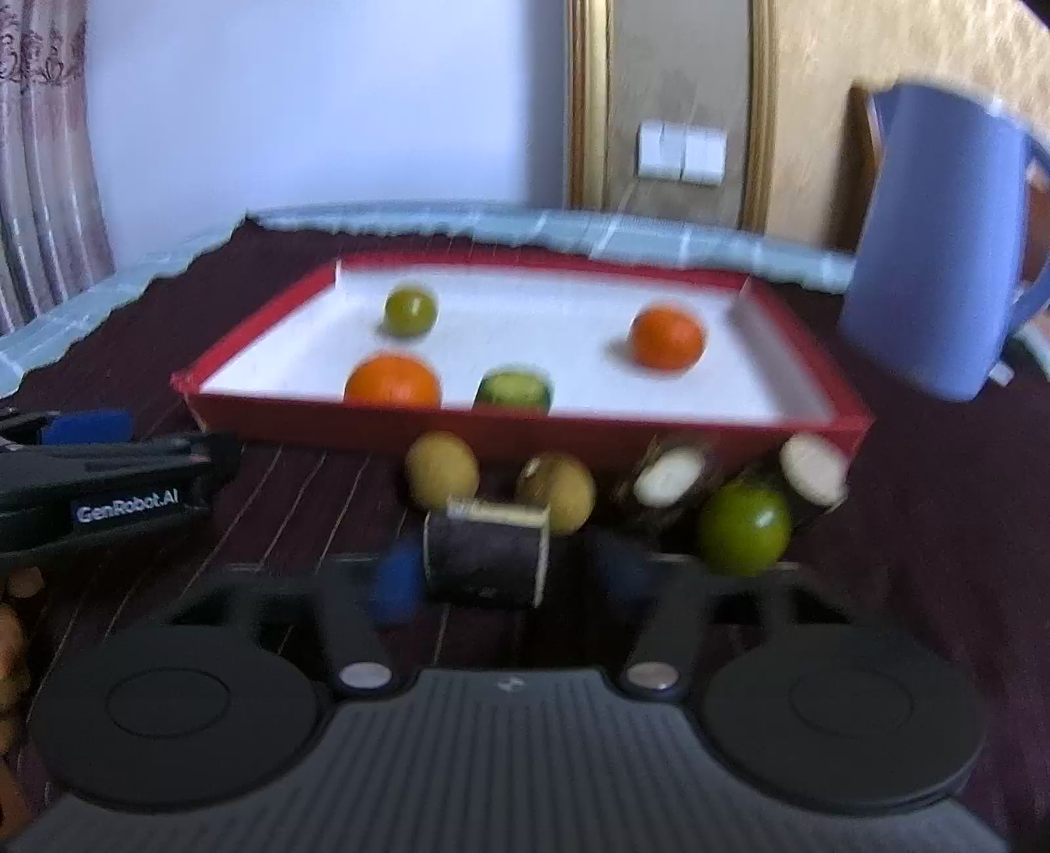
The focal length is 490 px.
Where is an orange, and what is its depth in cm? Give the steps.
Pixel: (388, 377)
Endpoints: (350, 375), (440, 384)
Apparent size = sqrt((440 - 350)^2 + (384 - 375)^2) = 90 px
Physical size: about 4.0 cm
Depth = focal length * physical size / apparent size = 490 * 4.0 / 90 = 21.8 cm
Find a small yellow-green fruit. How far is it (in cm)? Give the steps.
Pixel: (556, 481)
Endpoints: (529, 462), (587, 518)
Apparent size = sqrt((587 - 529)^2 + (518 - 462)^2) = 81 px
Physical size: about 2.9 cm
Depth = focal length * physical size / apparent size = 490 * 2.9 / 81 = 17.5 cm
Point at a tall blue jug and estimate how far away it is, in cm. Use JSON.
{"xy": [905, 271], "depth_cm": 25.2}
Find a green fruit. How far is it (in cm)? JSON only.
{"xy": [745, 522], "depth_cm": 14.1}
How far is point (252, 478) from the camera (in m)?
0.19
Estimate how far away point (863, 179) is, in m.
0.75
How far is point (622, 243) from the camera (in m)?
0.51
